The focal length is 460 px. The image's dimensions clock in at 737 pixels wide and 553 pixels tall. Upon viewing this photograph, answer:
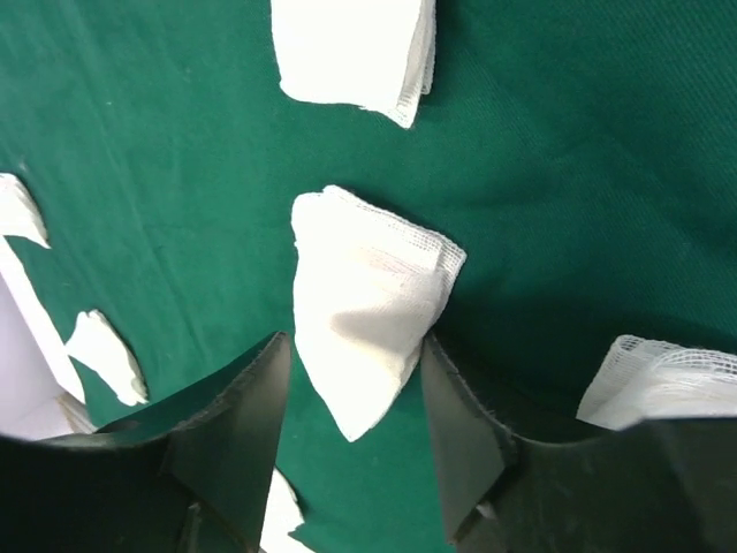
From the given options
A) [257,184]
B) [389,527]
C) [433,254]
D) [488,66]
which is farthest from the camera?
[389,527]

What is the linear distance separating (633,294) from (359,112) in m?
0.082

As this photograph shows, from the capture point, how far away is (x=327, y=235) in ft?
0.453

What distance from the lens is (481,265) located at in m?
0.120

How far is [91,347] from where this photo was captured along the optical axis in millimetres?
356

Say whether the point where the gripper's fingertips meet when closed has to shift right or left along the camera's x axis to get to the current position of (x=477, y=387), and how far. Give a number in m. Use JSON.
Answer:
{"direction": "right", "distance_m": 0.027}

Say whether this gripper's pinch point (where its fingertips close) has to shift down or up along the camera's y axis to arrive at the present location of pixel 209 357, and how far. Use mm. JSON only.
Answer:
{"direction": "down", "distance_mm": 24}

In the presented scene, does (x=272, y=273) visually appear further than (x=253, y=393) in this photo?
Yes

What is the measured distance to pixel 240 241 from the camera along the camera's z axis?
18.7 centimetres

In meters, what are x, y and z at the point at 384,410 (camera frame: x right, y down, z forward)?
(0.004, 0.041, 0.144)

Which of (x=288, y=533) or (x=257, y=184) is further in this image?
(x=288, y=533)

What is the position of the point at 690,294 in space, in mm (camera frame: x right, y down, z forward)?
(65, 3, 92)

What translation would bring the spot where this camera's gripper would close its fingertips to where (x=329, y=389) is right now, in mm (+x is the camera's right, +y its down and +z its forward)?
(-8, 18, 3)

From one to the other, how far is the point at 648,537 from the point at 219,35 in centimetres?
16.4

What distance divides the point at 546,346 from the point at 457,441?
0.042 meters

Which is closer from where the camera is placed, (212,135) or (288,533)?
(212,135)

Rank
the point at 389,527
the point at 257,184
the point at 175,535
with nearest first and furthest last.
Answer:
1. the point at 175,535
2. the point at 257,184
3. the point at 389,527

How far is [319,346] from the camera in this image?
14.9cm

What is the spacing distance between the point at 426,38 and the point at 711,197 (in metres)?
0.065

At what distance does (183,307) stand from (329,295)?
14.0cm

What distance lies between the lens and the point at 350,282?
5.33 inches

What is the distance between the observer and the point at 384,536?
210mm

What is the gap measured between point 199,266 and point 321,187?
101 millimetres

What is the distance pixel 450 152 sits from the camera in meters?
0.112

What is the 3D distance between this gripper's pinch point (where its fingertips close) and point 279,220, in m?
0.052

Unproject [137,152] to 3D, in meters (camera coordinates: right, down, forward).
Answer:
(-0.108, -0.059, 0.209)

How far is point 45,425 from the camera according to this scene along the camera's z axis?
63.4 cm
